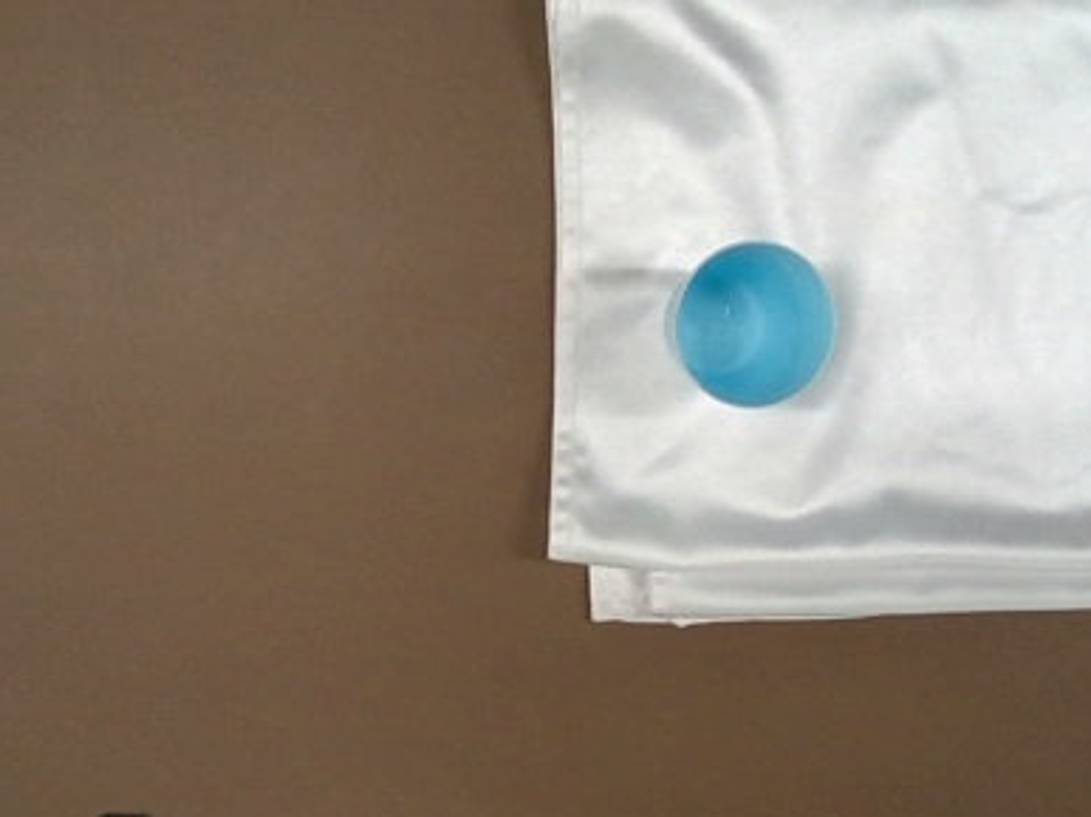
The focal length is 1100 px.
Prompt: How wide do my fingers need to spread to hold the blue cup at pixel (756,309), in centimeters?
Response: 7.3 centimeters

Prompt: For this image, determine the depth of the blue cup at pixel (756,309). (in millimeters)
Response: 495 millimeters

